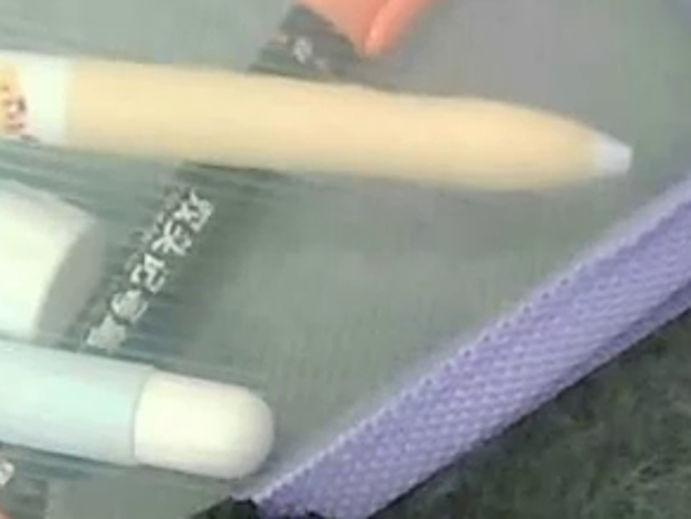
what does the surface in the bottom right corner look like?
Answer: it's a dark, greyish-green surface with a slightly rough, mottled look.
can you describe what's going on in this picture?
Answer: it's a close-up of a see-through pouch with a light purple woven edge, lying on a dark surface. inside are a cream pen-like item with a white tip, a pale blue one with a rounded white end, and a dark one with white chinese characters on it. there's also a white object at the left and something orange-pink at the top.
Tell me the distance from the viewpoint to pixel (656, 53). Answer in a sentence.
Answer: The camera sees pixel (656, 53) at a depth of 5.6 inches.
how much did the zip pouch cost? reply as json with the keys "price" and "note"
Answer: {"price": null, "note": "can't tell from the photo, there's no price shown"}
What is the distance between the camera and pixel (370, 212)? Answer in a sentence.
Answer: The distance between the lens and pixel (370, 212) is 5.5 inches.
